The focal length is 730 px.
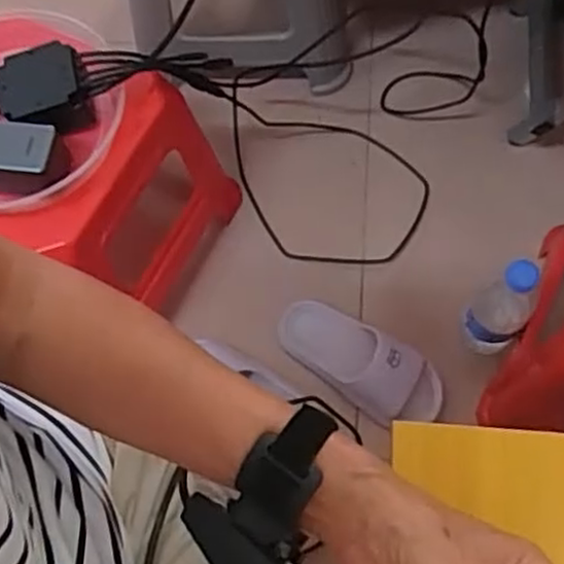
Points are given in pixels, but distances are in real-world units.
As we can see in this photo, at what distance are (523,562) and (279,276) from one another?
70.5cm

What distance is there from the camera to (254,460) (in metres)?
0.346

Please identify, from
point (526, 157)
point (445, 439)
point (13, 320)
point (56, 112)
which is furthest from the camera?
point (526, 157)

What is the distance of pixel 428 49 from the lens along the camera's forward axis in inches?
43.09

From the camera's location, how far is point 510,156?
3.365 ft

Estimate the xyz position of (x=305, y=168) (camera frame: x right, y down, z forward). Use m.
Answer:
(0.034, -0.166, 1.072)

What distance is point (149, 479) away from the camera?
0.475 metres

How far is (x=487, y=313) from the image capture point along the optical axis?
0.868 meters

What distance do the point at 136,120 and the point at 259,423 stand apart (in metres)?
0.503

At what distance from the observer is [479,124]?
1.040m

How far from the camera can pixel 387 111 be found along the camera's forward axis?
1060 mm

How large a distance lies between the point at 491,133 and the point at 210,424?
80.5 centimetres

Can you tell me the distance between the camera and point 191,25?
3.929 ft

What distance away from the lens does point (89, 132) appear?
0.741 metres

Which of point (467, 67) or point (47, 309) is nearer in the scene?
point (47, 309)

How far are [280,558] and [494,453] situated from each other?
126 mm

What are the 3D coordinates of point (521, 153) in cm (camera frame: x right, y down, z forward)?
(33.5, -17.9, 102.7)

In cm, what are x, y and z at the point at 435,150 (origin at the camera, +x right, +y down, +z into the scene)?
(21.8, -18.6, 104.2)

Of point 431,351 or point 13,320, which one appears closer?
point 13,320

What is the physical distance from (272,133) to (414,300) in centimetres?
31.7

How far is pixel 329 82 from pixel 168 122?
0.355 meters

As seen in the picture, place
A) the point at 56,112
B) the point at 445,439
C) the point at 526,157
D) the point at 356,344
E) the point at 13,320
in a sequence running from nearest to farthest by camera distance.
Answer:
the point at 13,320 < the point at 445,439 < the point at 56,112 < the point at 356,344 < the point at 526,157

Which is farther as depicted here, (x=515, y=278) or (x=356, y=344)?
(x=356, y=344)
